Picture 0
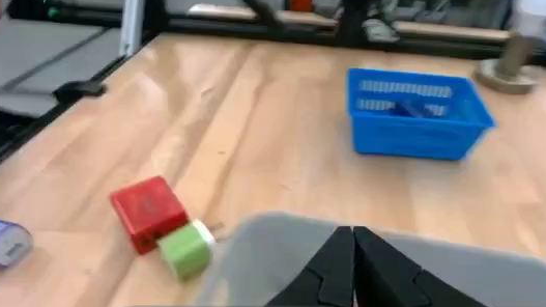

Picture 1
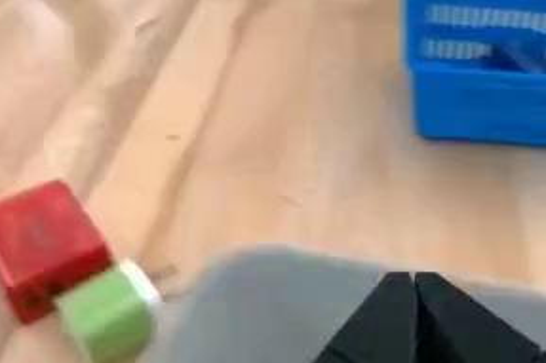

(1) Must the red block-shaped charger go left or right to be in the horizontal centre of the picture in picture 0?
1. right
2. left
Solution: 1
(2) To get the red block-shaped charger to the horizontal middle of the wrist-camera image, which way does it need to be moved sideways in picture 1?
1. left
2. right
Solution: 2
